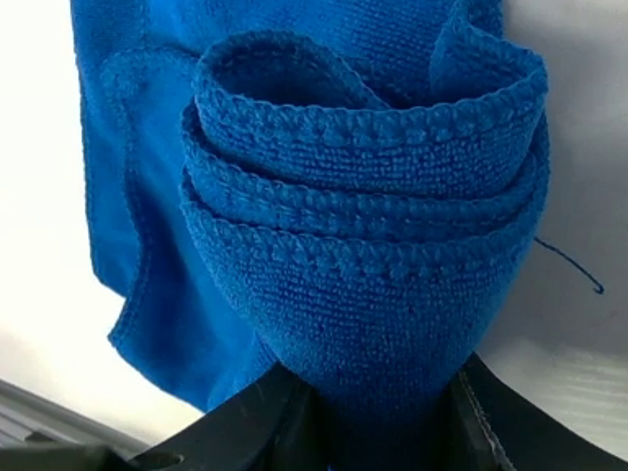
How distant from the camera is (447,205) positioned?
0.090m

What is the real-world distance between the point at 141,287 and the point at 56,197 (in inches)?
3.84

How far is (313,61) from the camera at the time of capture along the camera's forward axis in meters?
0.100

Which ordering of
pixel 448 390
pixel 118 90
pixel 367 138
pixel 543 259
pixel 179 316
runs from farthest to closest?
pixel 179 316
pixel 118 90
pixel 543 259
pixel 448 390
pixel 367 138

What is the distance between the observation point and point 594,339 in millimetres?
135

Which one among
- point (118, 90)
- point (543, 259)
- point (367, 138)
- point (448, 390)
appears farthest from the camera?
point (118, 90)

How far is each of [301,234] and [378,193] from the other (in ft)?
0.040

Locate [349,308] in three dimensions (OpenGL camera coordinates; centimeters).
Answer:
(0.5, -1.1, -9.6)

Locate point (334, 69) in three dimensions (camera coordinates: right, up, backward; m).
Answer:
(0.003, 0.025, -0.100)

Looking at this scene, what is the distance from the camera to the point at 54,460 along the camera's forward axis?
0.117ft

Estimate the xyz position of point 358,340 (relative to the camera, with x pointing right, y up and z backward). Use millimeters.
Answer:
(7, -16, -100)

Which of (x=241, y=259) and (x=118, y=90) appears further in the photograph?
(x=118, y=90)

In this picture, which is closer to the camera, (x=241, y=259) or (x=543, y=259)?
(x=241, y=259)

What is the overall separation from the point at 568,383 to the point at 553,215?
45mm

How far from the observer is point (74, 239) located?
0.304 metres

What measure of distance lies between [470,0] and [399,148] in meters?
0.044

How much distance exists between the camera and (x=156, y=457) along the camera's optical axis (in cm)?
7.7

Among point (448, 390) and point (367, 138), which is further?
point (448, 390)

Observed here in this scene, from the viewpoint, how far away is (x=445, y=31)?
11.3cm

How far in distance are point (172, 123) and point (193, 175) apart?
3.47 inches

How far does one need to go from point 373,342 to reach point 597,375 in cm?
6.9

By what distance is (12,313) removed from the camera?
0.433 metres

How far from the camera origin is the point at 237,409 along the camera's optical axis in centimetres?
9.5
